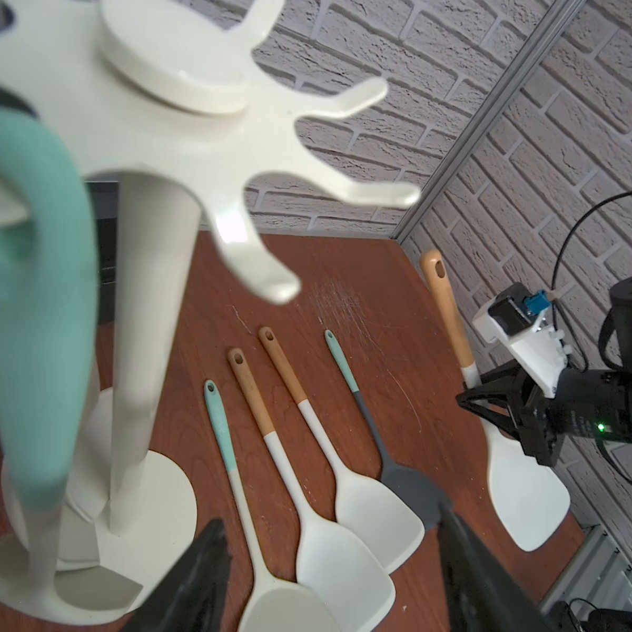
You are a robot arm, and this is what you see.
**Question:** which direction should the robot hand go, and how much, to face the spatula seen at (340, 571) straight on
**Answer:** 0.1 in right, then 12.7 in down.

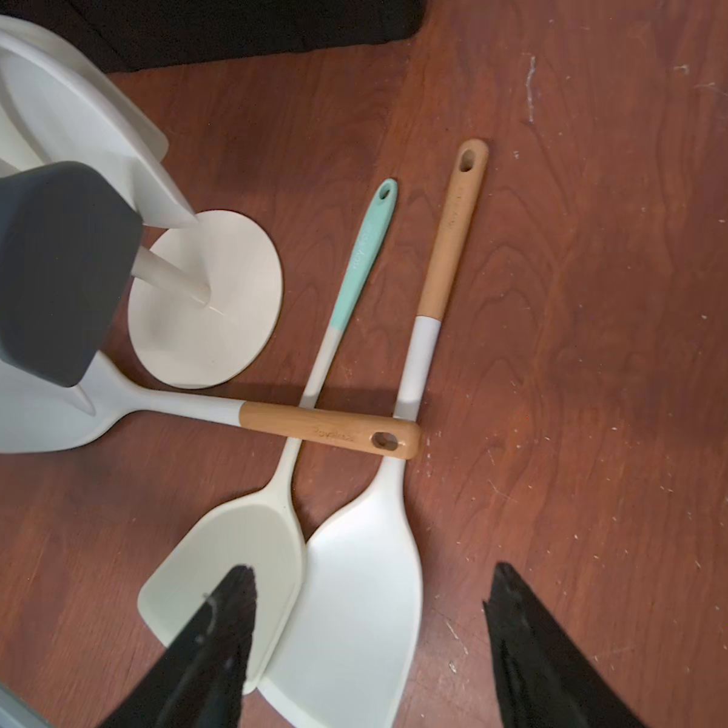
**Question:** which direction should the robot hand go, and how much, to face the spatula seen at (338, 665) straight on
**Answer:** 0.8 in left, then 6.2 in down.

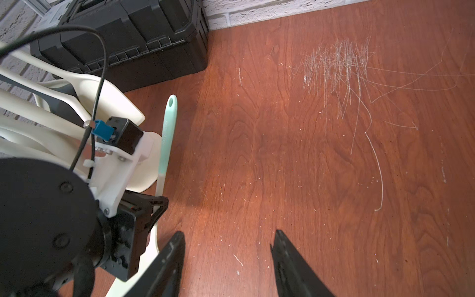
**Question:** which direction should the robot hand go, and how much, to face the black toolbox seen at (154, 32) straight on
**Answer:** 6.2 in left, then 5.1 in up.

